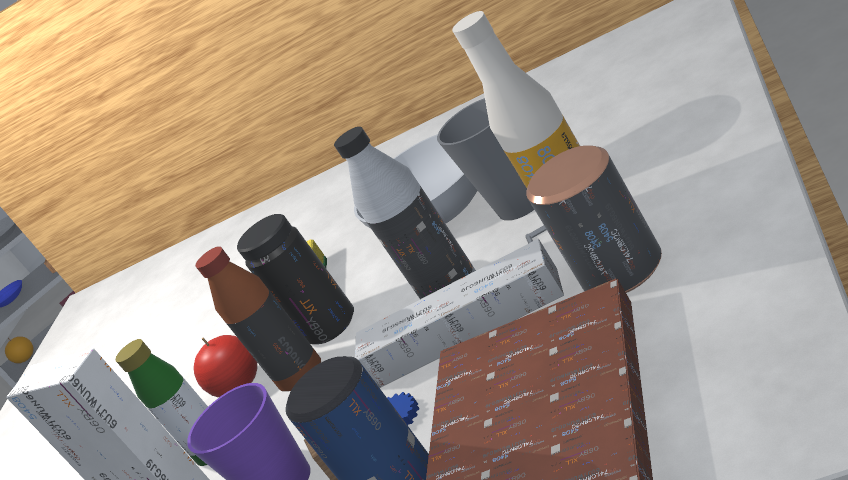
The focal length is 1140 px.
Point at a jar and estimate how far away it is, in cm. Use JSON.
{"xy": [296, 278], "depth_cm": 111.4}
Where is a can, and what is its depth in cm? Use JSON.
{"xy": [594, 219], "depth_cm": 90.7}
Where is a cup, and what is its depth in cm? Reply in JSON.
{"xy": [484, 161], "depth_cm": 110.5}
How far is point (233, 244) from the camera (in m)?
1.51
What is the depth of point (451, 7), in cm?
143.5
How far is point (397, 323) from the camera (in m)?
1.03
